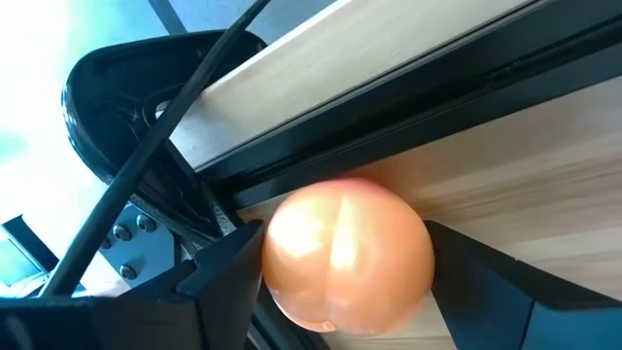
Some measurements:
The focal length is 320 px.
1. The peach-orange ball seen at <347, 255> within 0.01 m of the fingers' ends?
nope
